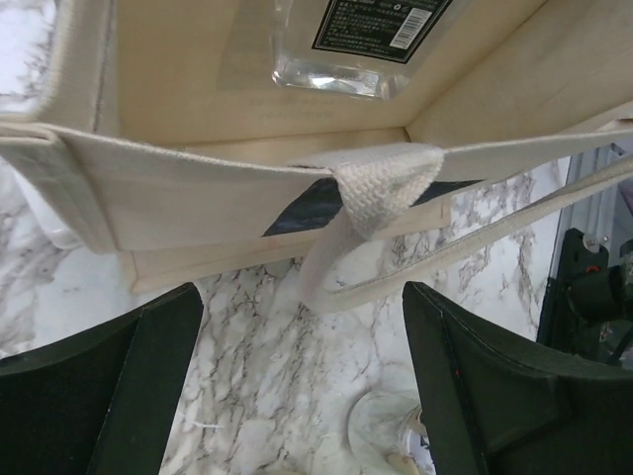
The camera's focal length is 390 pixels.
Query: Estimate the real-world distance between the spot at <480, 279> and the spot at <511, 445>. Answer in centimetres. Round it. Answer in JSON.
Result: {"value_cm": 43}
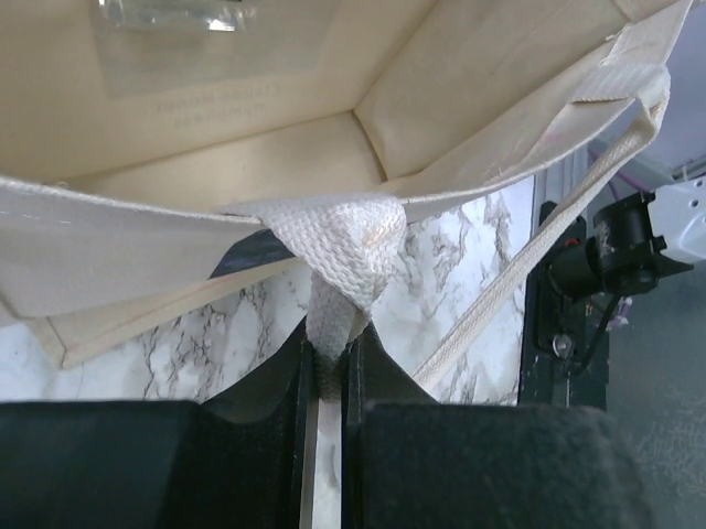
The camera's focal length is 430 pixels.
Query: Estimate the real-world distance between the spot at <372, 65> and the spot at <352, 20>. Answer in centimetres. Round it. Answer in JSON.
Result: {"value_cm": 7}
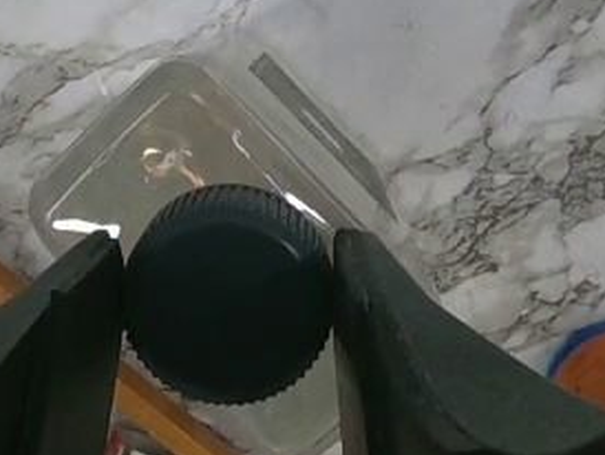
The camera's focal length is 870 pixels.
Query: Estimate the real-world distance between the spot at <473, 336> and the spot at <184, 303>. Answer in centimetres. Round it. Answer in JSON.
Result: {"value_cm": 6}
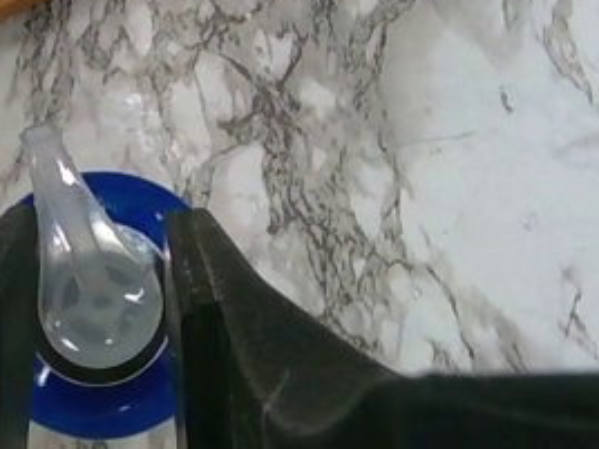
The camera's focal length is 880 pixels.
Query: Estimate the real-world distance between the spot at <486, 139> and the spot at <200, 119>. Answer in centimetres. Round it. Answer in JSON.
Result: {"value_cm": 11}
